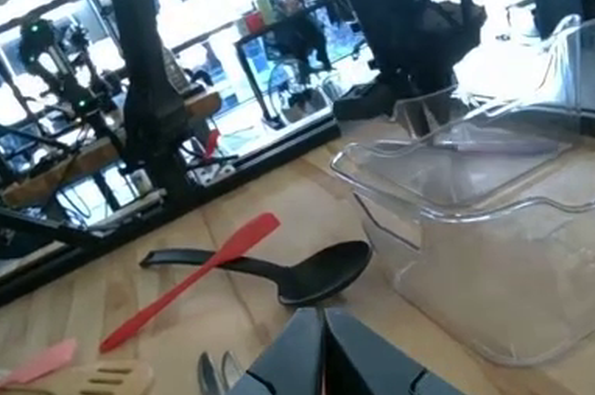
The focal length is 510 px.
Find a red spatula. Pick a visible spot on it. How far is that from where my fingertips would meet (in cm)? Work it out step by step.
Where the fingertips would meet: pixel (331, 334), depth ≈ 10.9 cm
Red spatula: pixel (257, 229), depth ≈ 47.8 cm
Forward = object depth − fingertip depth = 47.8 − 10.9 = 36.9 cm
Right of the fingertips ≈ -3.4 cm
Down from the fingertips ≈ -3.6 cm
Total distance = √(forward² + right² + down²) = √(36.9² + (-3.4)² + (-3.6)²) = 37.2 cm
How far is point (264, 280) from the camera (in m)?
0.471
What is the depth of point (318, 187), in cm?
60.7
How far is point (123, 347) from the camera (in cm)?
46.6
